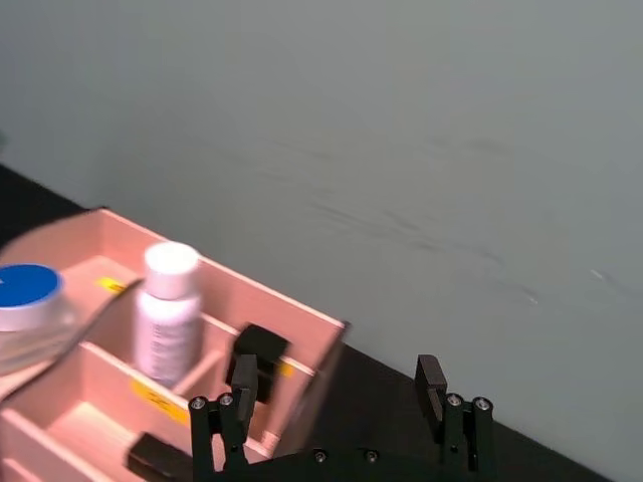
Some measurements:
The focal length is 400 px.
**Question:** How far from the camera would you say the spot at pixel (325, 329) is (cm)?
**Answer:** 33.4 cm from the camera.

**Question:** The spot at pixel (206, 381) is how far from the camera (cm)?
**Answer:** The camera is 31.2 cm from the spot at pixel (206, 381).

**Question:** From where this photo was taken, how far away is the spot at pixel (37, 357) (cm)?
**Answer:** About 28.5 cm from the camera.

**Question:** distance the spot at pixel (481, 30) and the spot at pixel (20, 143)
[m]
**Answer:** Looks like 0.753 m.

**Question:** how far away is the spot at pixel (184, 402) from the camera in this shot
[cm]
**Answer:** About 26.5 cm.

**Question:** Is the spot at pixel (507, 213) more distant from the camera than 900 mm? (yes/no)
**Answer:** no

